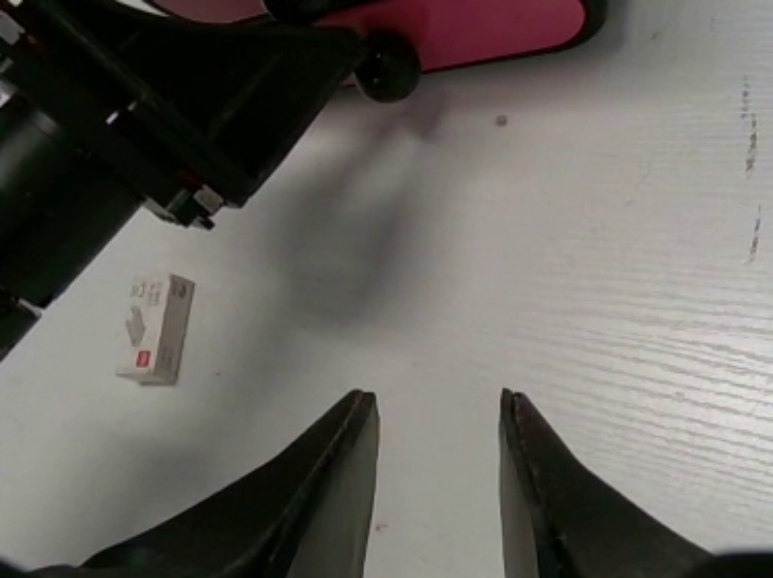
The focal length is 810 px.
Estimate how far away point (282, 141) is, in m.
0.292
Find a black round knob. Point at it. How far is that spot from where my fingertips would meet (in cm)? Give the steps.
Where the fingertips would meet: at (437, 412), depth ≈ 14.9 cm
Black round knob: at (391, 67), depth ≈ 34.7 cm
Ahead = object depth - fingertip depth = 34.7 - 14.9 = 19.8 cm
Right of the fingertips ≈ -2.8 cm
Down from the fingertips ≈ -12.6 cm
Straight-line distance = √(ahead² + right² + down²) = √(19.8² + (-2.8)² + (-12.6)²) = 23.6 cm
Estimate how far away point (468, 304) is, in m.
0.342
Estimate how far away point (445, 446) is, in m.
0.328
